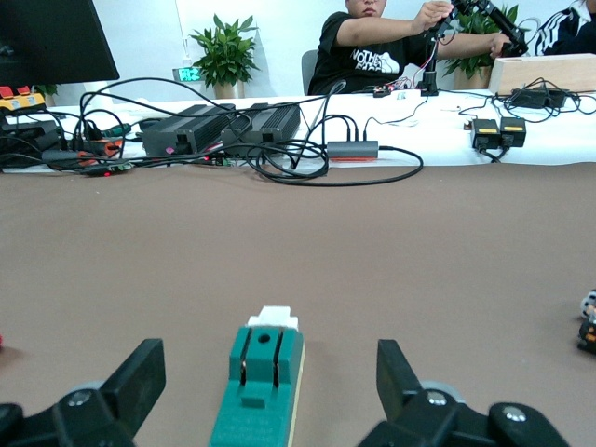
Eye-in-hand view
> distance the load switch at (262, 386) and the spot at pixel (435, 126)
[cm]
76.9 centimeters
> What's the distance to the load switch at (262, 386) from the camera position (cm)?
23.0 centimeters
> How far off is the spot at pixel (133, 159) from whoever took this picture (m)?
0.693 meters
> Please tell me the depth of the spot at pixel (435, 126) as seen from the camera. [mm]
833 millimeters
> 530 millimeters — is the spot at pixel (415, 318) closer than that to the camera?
yep
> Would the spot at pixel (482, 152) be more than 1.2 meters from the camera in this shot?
nope
